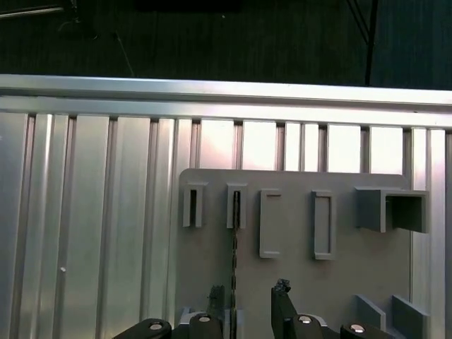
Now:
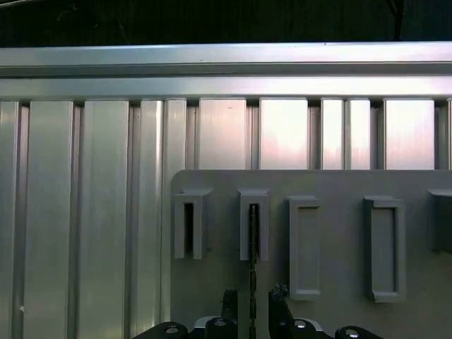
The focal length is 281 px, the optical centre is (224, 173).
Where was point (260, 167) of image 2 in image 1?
[242, 168]
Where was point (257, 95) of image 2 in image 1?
[242, 118]
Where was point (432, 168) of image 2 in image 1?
[358, 172]
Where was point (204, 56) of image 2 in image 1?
[205, 89]
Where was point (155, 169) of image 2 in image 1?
[168, 167]
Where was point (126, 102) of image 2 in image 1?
[148, 119]
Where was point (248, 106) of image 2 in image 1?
[235, 125]
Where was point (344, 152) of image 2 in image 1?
[300, 159]
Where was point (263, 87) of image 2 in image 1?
[246, 112]
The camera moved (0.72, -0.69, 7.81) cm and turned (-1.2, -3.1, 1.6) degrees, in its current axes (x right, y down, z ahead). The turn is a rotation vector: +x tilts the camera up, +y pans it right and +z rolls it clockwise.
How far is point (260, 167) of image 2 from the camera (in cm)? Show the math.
In image 1: (242, 168)
Lens distortion: small
Without the rotation = (242, 168) rotated by (1.2, 3.1, -1.6) degrees = (257, 161)
Shift in y = 161 - 167 = -6 px, too small to triangulate
Estimated depth ~ 18.0 cm
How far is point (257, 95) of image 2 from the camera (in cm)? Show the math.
In image 1: (242, 118)
Lens distortion: small
Without the rotation = (242, 118) rotated by (1.2, 3.1, -1.6) degrees = (256, 111)
Shift in y = 111 - 95 = 16 px
Pixels from centre = 111 - 173 = -62 px
Depth = (focal length * move down - pixels from centre * move ahead) / shift = (281 * (-0.69) - (-62) * 7.81) / 16 = (-193.89 - (-484.22)) / 16 = 290.33 / 16 = 18.1 cm
